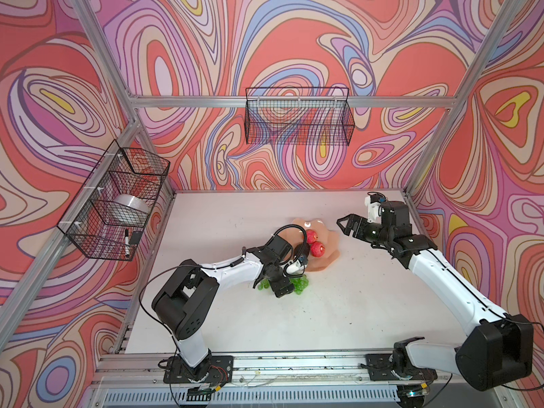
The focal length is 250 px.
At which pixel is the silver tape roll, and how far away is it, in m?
(140, 206), 0.745 m
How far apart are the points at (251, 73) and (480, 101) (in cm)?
78.8
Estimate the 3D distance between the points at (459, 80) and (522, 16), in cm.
20.4
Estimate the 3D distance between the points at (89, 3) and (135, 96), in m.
0.255
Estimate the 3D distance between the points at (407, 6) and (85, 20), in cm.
93.6
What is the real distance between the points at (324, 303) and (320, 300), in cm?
2.1
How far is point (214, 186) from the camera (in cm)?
125.3
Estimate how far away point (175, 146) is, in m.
1.078
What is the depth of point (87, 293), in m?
0.729
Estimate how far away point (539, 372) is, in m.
0.650
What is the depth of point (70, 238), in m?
0.621
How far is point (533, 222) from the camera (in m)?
0.656
